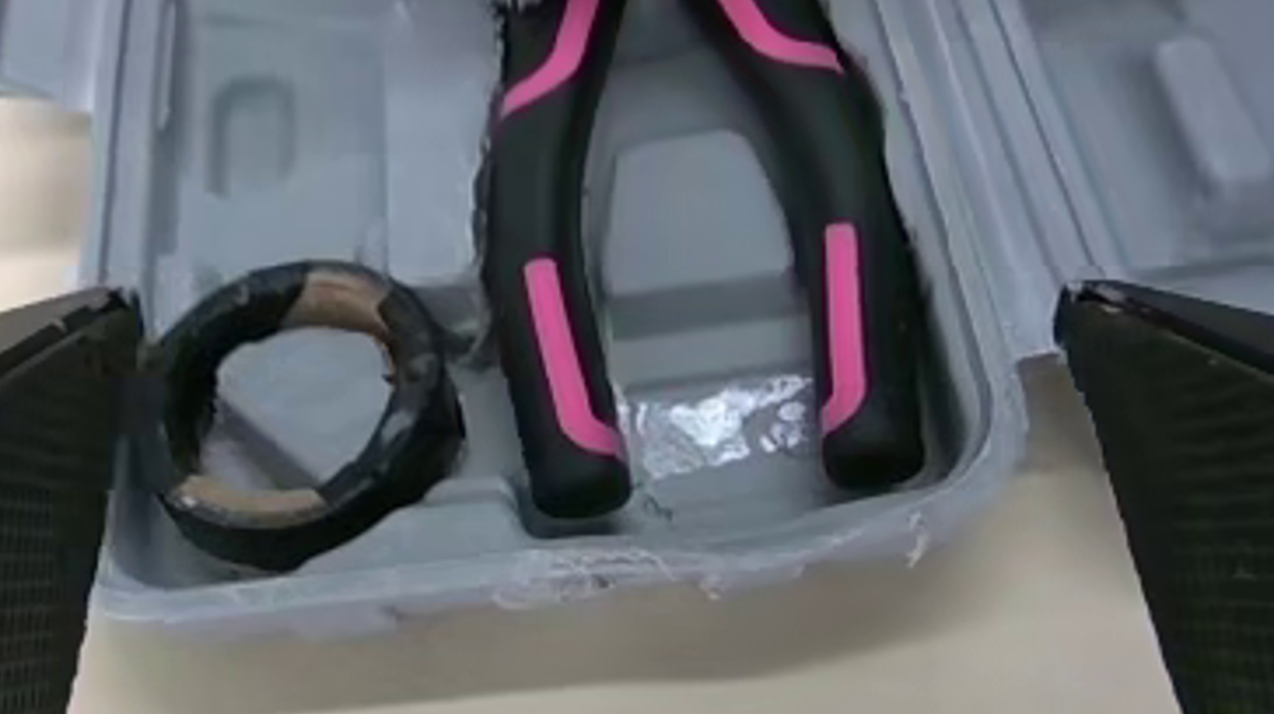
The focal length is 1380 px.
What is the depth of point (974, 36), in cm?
19.1
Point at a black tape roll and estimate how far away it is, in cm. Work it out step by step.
Pixel: (257, 526)
Edges: (149, 481), (440, 336)
Size in the image = √((440 − 149)² + (481 − 336)²) = 325 px
Physical size ≈ 4.2 cm
Distance = focal length × physical size / size in the image = 1380 × 4.2 / 325 = 17.8 cm
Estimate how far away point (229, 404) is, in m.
0.186
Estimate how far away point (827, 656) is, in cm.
15.8
